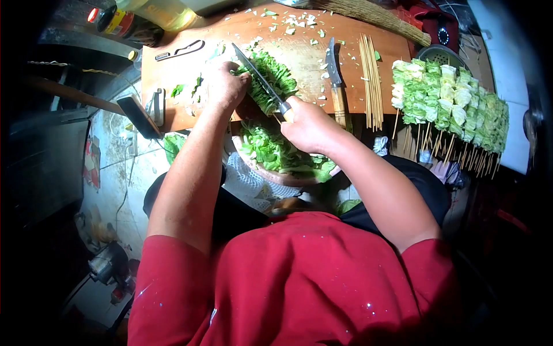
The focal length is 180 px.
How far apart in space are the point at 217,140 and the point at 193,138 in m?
0.037

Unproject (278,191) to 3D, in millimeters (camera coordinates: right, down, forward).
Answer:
(-2, 97, 687)

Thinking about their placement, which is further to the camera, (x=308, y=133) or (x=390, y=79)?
(x=390, y=79)

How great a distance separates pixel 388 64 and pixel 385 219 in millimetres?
372

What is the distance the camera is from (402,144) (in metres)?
0.499

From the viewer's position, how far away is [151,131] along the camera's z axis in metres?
0.403

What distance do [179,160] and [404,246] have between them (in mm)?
342

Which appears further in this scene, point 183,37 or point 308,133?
point 183,37

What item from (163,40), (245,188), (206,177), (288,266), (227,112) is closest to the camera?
(288,266)

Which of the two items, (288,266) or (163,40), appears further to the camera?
(163,40)

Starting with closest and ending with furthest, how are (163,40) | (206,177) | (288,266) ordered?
(288,266) → (206,177) → (163,40)

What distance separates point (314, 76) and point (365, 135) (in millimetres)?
358

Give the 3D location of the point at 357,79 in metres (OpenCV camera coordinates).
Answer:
(0.186, -0.204, 0.354)

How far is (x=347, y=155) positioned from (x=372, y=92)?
0.244m

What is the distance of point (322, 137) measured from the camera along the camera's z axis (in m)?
0.239

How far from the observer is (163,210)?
175mm

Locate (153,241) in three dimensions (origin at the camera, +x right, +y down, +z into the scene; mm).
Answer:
(-143, 86, 152)

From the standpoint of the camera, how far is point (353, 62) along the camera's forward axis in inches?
13.42

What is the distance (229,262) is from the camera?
0.612 ft

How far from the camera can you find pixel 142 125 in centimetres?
40.6

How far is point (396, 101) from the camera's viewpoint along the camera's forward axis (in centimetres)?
33.9

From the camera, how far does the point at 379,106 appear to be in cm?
36.3

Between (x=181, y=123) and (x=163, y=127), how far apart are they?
2.69 inches
